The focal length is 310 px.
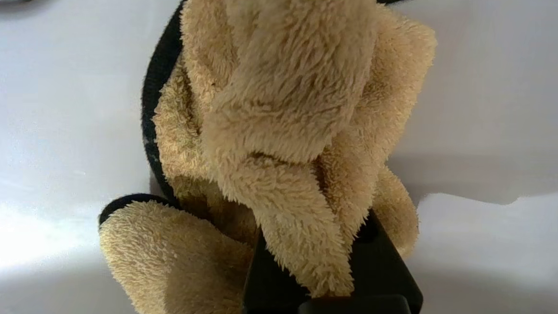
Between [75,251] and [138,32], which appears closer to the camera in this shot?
[138,32]

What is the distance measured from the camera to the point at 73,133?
15.3 centimetres

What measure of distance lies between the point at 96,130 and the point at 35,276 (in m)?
0.113

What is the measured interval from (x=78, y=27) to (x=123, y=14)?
22mm

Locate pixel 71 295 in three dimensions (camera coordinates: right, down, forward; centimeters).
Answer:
(-12.9, 8.6, 19.2)

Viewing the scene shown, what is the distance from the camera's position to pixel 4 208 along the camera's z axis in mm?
171

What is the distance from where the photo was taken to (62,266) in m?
0.186

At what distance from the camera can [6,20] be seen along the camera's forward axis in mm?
136

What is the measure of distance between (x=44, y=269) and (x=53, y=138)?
0.292 feet

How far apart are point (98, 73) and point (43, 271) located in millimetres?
133

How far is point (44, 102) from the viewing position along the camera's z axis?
14.8 centimetres

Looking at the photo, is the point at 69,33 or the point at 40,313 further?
the point at 40,313

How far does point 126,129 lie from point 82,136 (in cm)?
2.4

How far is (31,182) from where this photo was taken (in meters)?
0.164

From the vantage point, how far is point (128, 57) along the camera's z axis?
13.7 cm

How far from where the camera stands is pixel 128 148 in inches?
6.03

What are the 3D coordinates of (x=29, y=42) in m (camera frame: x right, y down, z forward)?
(-0.110, -0.051, 0.138)

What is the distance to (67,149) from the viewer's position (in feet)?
0.512

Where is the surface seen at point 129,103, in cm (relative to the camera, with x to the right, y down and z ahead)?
(-7.0, -2.5, 14.4)

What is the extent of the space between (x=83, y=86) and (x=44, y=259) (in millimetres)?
113
